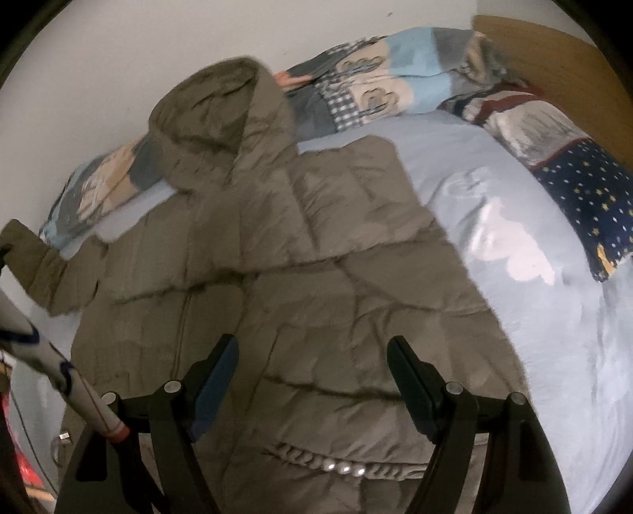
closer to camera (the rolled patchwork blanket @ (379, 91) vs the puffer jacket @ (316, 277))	The puffer jacket
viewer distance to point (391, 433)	12.1 cm
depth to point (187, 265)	24.0 cm
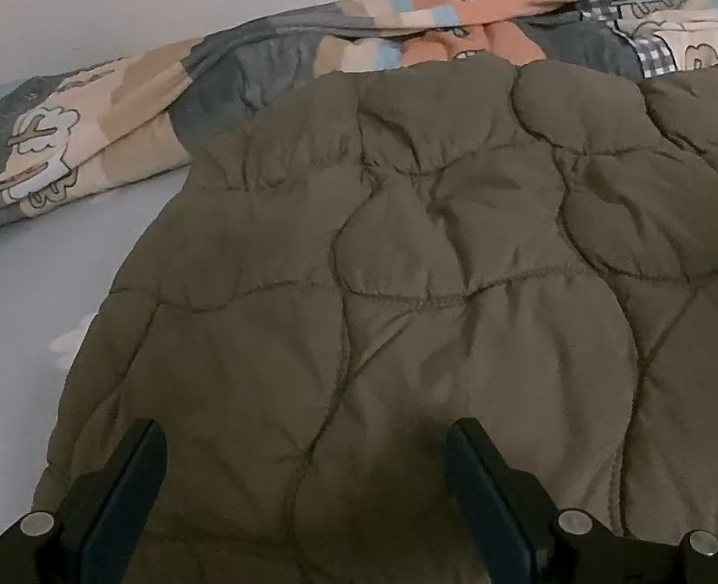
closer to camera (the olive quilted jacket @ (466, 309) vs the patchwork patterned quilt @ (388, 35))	The olive quilted jacket
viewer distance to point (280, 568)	12.7 cm
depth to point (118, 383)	17.8 cm
